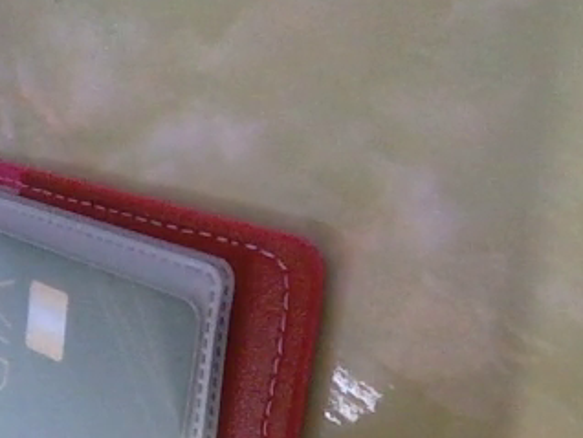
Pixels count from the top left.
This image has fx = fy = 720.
camera depth of pixel x=389, y=149: 3 inches
pixel x=301, y=22 distance from lens: 4 inches
Euclidean distance pixel x=389, y=149 to pixel x=378, y=339: 1 inch
lens-to-pixel x=378, y=339 distance: 3 inches
camera range to pixel x=33, y=197: 4 inches
camera-to-pixel x=136, y=393 distance: 4 inches
pixel x=374, y=411 depth estimate: 3 inches
